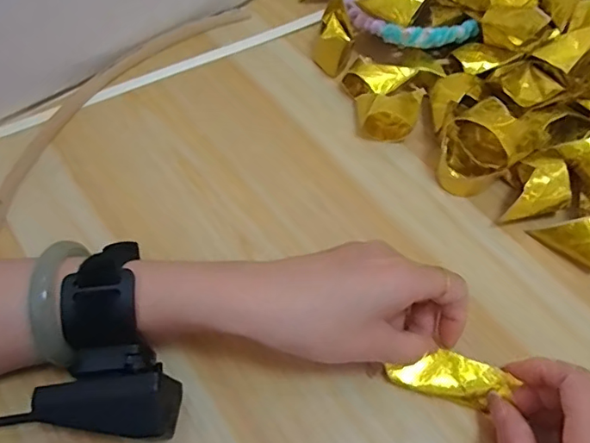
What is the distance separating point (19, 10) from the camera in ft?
1.347

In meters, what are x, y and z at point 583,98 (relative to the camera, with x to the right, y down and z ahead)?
(0.214, -0.092, 0.384)

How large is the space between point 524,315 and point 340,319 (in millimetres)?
142

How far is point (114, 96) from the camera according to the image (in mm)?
415

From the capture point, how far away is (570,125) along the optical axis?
38.5cm

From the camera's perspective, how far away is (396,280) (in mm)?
266

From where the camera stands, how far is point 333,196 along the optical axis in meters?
0.368

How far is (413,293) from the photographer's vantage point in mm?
267

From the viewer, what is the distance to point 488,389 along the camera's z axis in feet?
0.984

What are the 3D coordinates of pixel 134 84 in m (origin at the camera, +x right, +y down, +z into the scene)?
(-0.135, -0.116, 0.423)

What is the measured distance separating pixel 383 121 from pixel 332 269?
173 mm

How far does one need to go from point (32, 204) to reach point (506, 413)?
32.6 centimetres

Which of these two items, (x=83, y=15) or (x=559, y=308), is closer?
(x=559, y=308)

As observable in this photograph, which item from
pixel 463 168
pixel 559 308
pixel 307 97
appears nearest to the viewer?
pixel 559 308

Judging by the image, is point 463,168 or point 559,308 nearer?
point 559,308

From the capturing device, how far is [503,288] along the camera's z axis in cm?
34.1

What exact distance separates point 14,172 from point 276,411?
0.241m

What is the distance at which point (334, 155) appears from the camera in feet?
1.285

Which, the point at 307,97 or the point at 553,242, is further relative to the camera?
the point at 307,97

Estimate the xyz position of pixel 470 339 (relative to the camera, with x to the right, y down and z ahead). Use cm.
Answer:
(10.6, 7.0, 32.3)

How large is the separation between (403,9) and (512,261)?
0.208 metres

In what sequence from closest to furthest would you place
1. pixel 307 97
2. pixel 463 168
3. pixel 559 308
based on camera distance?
1. pixel 559 308
2. pixel 463 168
3. pixel 307 97

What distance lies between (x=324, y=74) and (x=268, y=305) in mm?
242
